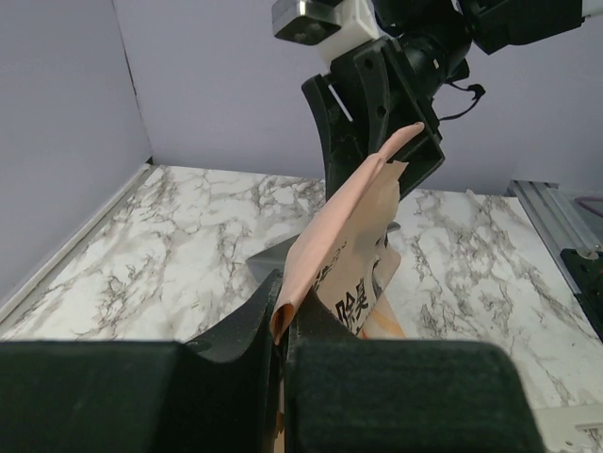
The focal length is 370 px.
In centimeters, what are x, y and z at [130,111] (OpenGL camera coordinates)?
(-33.5, 22.9, -70.4)

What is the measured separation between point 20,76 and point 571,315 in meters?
0.766

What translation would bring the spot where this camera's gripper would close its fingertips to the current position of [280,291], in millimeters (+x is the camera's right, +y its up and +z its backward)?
(-1, 0, 33)

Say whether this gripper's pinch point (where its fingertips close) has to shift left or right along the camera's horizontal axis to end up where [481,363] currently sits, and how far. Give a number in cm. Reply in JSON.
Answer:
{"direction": "right", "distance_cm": 2.3}

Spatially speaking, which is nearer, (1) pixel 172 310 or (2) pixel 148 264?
(1) pixel 172 310

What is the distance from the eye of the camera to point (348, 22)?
0.265 m

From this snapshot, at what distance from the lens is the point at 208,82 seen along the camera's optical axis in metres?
0.685

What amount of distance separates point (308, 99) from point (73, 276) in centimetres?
41.2

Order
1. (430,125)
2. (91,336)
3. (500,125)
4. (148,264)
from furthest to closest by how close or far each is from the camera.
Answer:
(500,125) → (148,264) → (91,336) → (430,125)

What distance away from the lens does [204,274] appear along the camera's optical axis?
0.512 metres

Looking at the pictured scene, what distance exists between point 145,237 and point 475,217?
54.7 cm

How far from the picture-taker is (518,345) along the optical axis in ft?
1.419

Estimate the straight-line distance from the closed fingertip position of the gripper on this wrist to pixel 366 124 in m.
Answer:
0.194

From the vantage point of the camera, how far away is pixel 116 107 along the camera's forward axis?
2.167 ft

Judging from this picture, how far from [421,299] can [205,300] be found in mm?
281

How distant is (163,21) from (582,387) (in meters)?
0.794

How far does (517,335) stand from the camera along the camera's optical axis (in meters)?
0.443

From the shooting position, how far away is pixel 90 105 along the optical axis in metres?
0.594

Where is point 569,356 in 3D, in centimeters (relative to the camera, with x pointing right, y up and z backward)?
(30.6, -14.4, -42.3)

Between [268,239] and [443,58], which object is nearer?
[443,58]

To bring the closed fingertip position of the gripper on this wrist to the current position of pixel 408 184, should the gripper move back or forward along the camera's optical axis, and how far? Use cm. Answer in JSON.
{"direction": "forward", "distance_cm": 12.8}

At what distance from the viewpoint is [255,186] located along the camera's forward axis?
69.6 cm

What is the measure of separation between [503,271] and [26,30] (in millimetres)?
718

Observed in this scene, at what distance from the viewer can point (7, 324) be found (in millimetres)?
438

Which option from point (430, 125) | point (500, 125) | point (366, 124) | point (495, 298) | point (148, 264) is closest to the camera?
point (430, 125)

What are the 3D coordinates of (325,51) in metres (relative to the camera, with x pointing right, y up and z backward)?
(0.016, 0.143, -0.292)

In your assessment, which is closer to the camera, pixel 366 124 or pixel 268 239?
pixel 366 124
